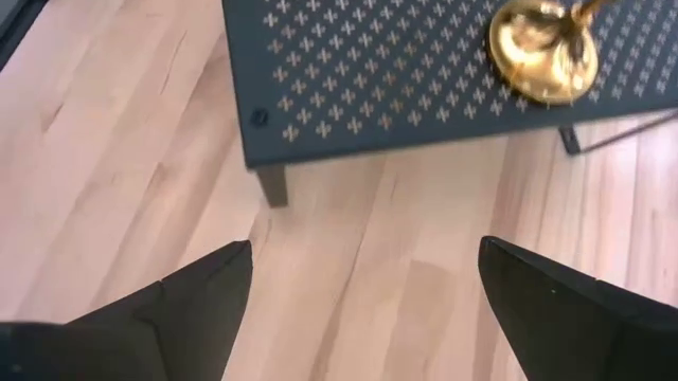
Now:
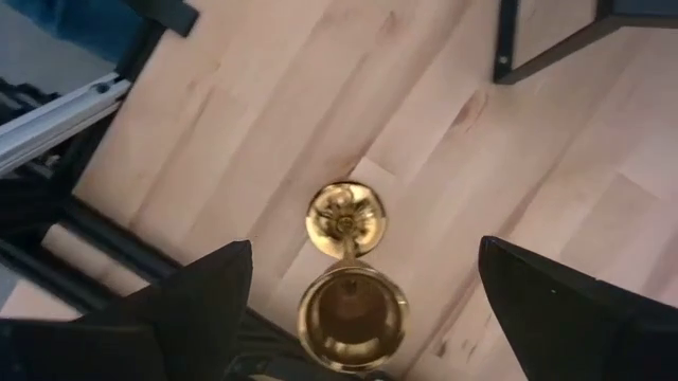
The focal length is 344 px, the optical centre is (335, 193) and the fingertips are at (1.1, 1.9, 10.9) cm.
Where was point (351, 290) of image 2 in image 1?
out of view
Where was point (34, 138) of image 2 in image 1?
out of view
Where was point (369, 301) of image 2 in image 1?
out of view
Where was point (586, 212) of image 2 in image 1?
[396, 306]
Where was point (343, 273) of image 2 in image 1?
out of view
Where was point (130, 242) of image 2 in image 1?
out of view
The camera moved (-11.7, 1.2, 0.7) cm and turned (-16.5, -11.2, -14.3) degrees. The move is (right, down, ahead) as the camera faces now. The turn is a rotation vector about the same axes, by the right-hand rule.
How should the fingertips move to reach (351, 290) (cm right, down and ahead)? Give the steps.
Same point in image 1: out of view, so can't triangulate
Depth by eye ≈ 11.0 cm
Right of the camera = (x - centre x) * depth / focal length = (351 - 335) * 11.0 / 344 = 0.5 cm
Down from the camera = (y - centre y) * depth / focal length = (290 - 193) * 11.0 / 344 = 3.1 cm
From the fingertips = (right, down, depth) - fingertips = (0.5, 3.1, 11.0) - (1.1, 1.9, 10.9) = (-0.6, 1.2, 0.1) cm
Between the fingers? maybe
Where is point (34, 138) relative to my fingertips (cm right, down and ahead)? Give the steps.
Same point in image 1: out of view, so can't triangulate
Depth by eye ≈ 23.6 cm
Right of the camera ≈ -20.9 cm
Down from the camera ≈ -3.9 cm
From the fingertips = (right, down, depth) - fingertips = (-20.9, -3.9, 23.6) - (1.1, 1.9, 10.9) = (-22.0, -5.8, 12.7) cm
Between the fingers? no
